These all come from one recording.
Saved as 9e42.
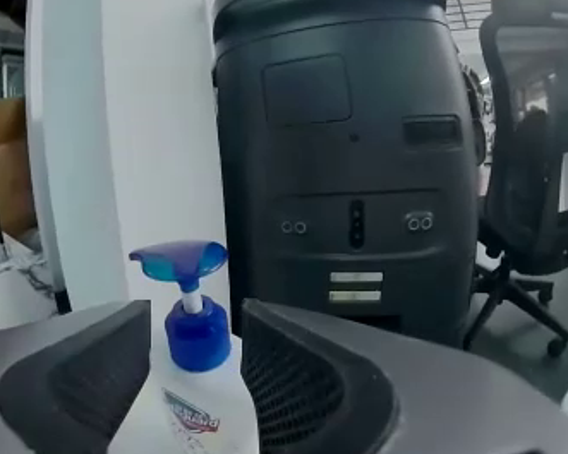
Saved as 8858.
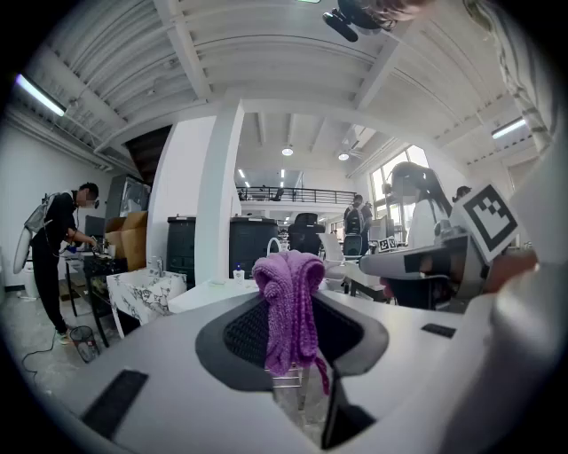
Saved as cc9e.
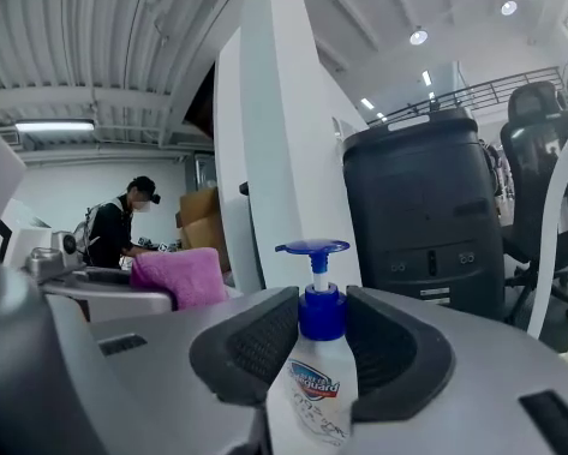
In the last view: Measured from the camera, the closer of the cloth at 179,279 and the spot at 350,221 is the cloth at 179,279.
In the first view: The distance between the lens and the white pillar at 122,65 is 231 mm.
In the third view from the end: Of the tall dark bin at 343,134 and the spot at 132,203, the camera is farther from the tall dark bin at 343,134.
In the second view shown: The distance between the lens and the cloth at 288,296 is 78 mm.
